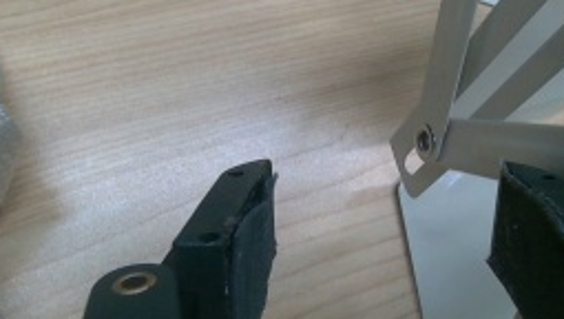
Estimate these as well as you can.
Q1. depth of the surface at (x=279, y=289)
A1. Around 0.154 metres

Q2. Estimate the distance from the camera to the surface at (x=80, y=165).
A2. Around 0.159 metres

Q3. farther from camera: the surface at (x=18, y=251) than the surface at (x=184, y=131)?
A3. No

